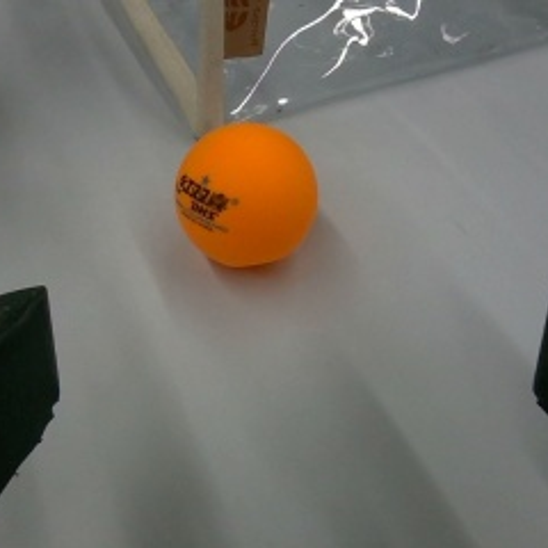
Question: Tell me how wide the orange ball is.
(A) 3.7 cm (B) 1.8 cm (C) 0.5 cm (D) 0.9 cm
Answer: (A)

